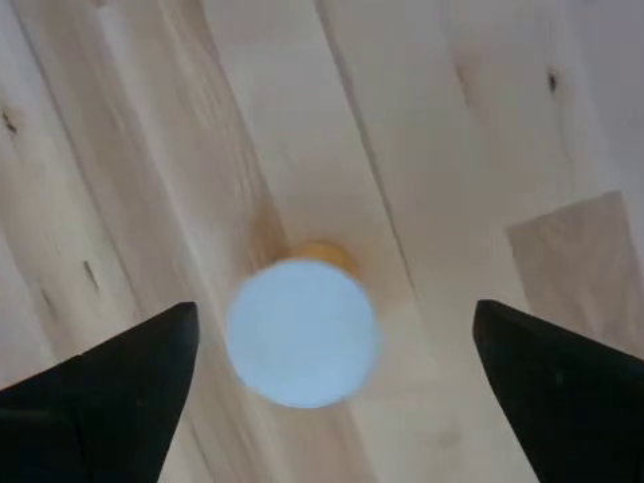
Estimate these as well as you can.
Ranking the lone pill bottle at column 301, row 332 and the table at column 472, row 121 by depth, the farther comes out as the table.
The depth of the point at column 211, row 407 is 203 mm.
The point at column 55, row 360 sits 204 mm from the camera.
